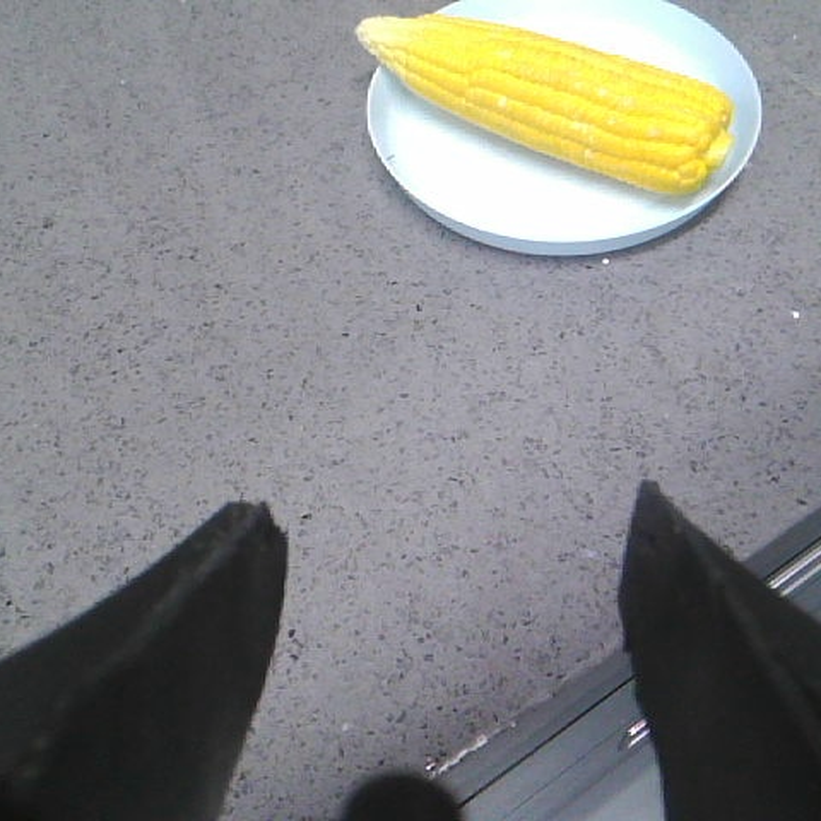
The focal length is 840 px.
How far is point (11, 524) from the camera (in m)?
0.309
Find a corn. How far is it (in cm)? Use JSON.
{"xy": [640, 124], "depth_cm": 35.2}
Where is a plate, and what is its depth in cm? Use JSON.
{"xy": [510, 197], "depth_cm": 38.4}
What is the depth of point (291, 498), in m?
0.310
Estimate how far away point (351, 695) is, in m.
0.271
